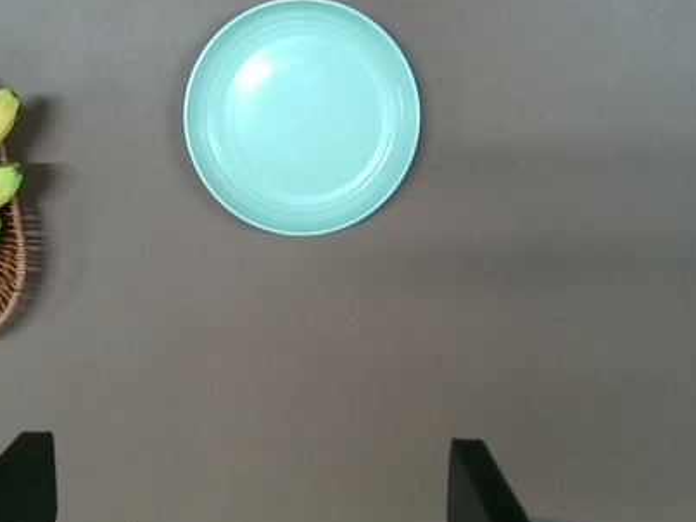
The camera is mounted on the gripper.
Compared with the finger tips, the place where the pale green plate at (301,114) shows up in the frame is higher.
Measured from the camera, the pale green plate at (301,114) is 23 in away.
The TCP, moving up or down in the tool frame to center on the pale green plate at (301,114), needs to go 5 in up.
